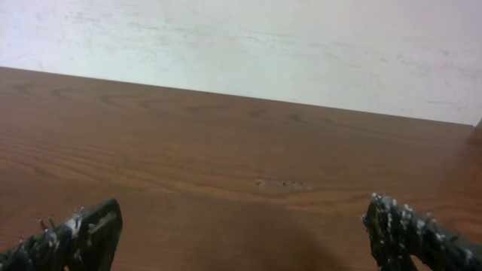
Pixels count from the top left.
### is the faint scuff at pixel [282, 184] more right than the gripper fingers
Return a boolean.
True

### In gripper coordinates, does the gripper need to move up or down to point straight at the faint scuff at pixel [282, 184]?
Down.

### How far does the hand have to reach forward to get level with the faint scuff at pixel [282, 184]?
223 mm.

